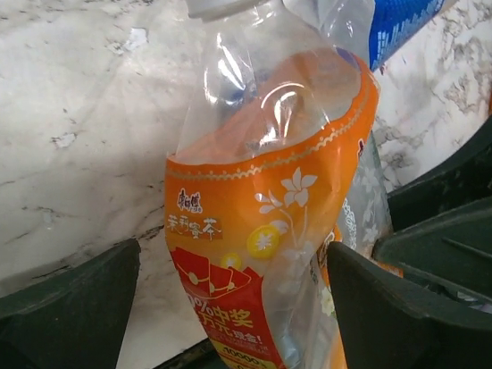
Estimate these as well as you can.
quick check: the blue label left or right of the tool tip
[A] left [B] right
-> B
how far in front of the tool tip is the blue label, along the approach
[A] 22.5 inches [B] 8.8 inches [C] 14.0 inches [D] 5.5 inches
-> D
